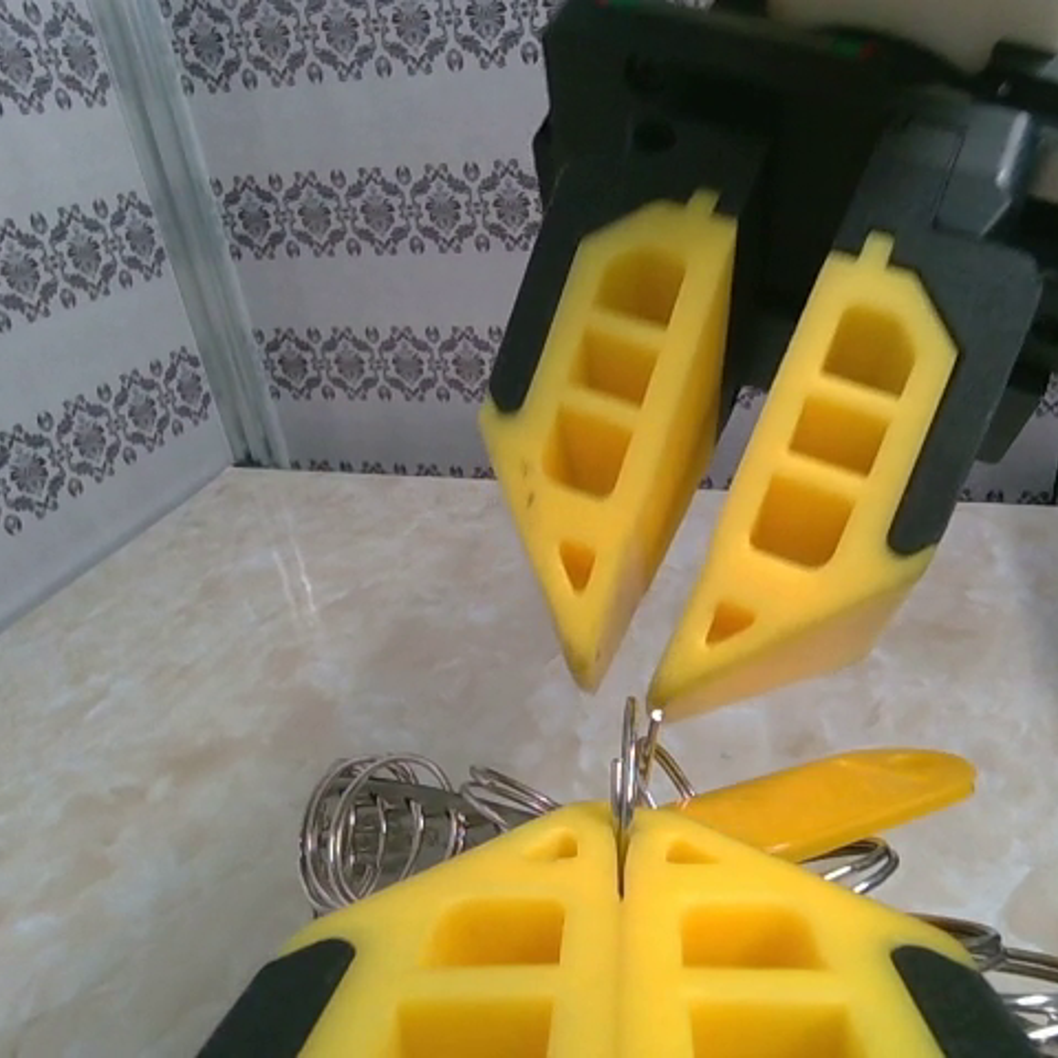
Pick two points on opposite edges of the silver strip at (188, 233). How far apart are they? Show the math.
Actual size ≈ 4.8 cm
Edges: (163, 241), (218, 224)
Apparent size = sqrt((218 - 163)^2 + (241 - 224)^2) = 58 px
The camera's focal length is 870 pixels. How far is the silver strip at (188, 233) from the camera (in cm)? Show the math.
Distance from the camera = focal length * actual size / apparent size = 870 * 4.8 / 58 = 72.0 cm
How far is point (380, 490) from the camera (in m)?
0.728
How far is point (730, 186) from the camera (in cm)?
11.8
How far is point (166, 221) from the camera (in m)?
0.745
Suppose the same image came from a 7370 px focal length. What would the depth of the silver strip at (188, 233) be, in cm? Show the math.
Distance from the camera = focal length * actual size / apparent size = 7370 * 4.8 / 58 = 609.9 cm
